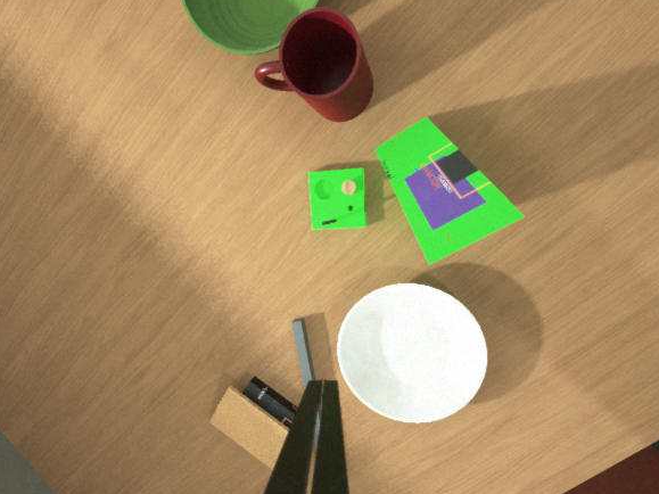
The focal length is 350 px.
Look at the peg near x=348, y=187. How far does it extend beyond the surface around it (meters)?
0.008
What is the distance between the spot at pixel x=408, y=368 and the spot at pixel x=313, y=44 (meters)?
0.346
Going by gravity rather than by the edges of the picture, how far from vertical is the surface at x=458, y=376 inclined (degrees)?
55
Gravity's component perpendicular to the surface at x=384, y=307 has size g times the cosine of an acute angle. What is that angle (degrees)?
31
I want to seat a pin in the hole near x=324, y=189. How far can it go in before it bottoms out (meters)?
0.004
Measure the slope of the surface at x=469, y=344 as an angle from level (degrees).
37
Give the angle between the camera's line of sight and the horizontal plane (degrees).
74
